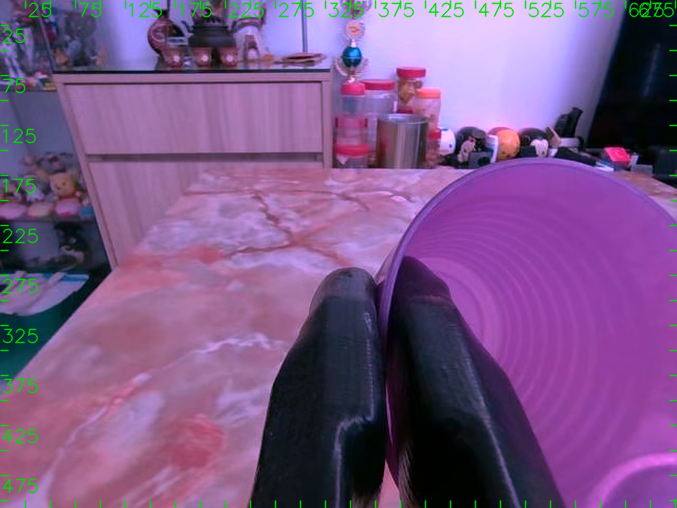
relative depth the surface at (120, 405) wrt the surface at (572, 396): 7.3 inches
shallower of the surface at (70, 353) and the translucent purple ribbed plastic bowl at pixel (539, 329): the translucent purple ribbed plastic bowl at pixel (539, 329)
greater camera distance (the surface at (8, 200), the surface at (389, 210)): the surface at (8, 200)
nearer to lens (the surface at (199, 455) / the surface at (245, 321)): the surface at (199, 455)
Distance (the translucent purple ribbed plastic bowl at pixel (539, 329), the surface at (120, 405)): 11.8 inches
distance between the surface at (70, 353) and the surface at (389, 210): 17.8 inches
